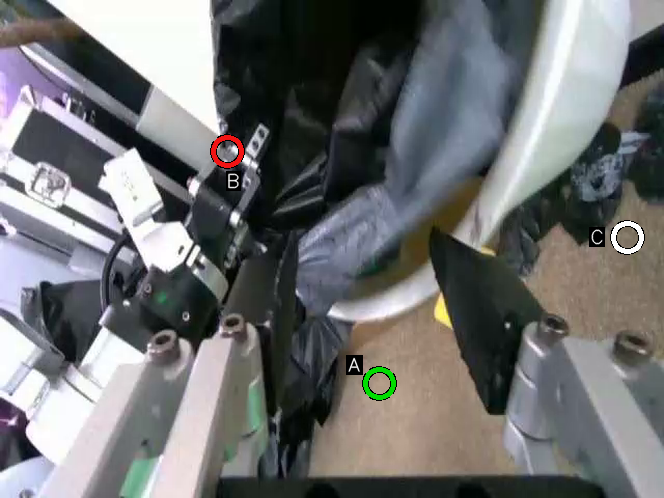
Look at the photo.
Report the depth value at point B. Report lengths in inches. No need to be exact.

~9 in

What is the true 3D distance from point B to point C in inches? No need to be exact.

~18 in

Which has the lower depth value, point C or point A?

point C

